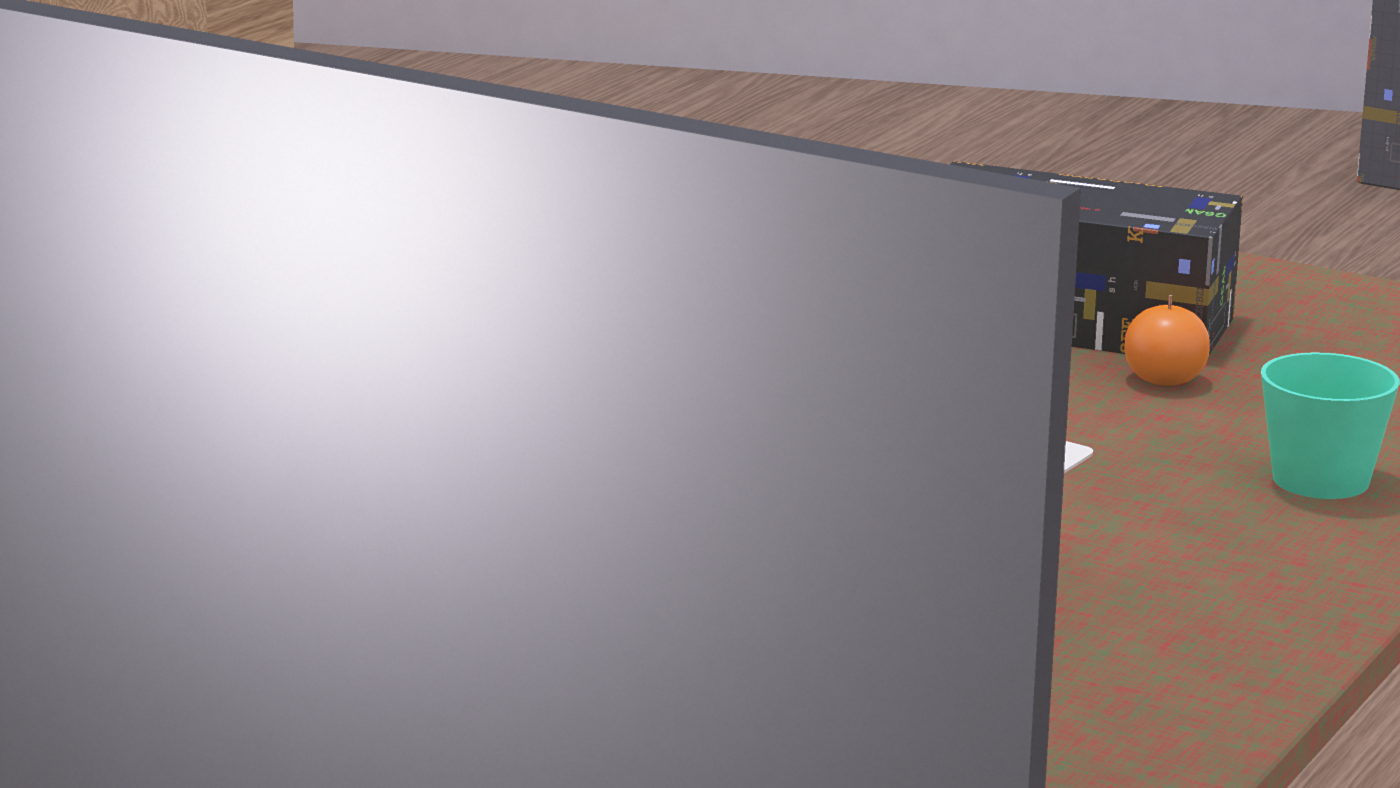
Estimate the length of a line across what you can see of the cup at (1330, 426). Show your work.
True size ≈ 7.8 cm
Endpoints: (1267, 426), (1386, 426)
Size in pixels = 1386 - 1267 = 119 px
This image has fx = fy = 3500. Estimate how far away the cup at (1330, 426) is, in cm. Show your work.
Depth = focal length × true size / size in pixels = 3500 × 7.8 / 119 = 229.4 cm
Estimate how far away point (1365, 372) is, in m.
2.374
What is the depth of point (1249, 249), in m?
4.818
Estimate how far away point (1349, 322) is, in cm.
267.2
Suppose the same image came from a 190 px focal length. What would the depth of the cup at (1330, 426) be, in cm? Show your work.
Depth = focal length × true size / size in pixels = 190 × 7.8 / 119 = 12.5 cm
